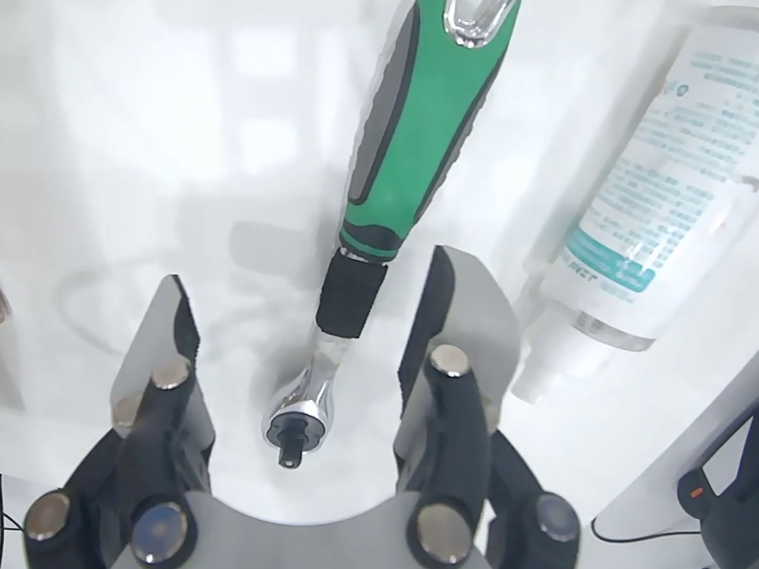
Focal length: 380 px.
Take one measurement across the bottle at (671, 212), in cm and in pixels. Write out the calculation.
True size ≈ 3.7 cm
Edges: (608, 174), (729, 247)
Size in the image = √((729 - 608)² + (247 - 174)²) = 141 px
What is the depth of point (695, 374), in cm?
16.7
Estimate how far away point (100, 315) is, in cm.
17.7
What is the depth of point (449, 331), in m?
0.09
